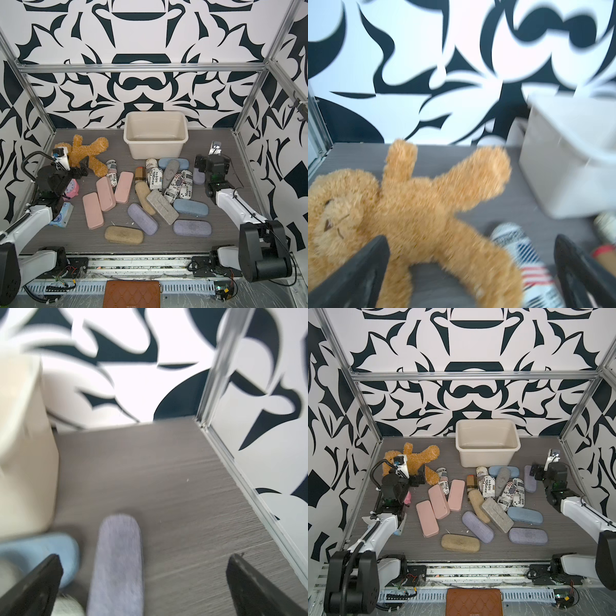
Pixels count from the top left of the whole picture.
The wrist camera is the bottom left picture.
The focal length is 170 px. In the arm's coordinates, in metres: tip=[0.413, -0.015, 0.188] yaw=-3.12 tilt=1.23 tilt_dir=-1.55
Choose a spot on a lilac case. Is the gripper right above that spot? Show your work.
Lilac case: pixel (118, 561)
Going straight down, the gripper lands at: (150, 607)
Error right in the image ≈ -0.041 m
Error up in the image ≈ 0.038 m
Image right, in the arm's axes = (cos(yaw), sin(yaw)) = (cos(-3.12), sin(-3.12)) = (-1.000, -0.022)
Image up, in the arm's axes = (-sin(yaw), cos(yaw)) = (0.022, -1.000)
Move = error right * image right + error up * image up = -0.041 * (-1.000, -0.022) + 0.038 * (0.022, -1.000) = (0.042, -0.037) m
New position = tip + move = (0.413, -0.015) + (0.042, -0.037) = (0.455, -0.052) m
Distance to move = sqrt(0.042^2 + (-0.037)^2) = 0.056 m
Lined up (within 0.02 m)? 0.056 >= 0.02, so no
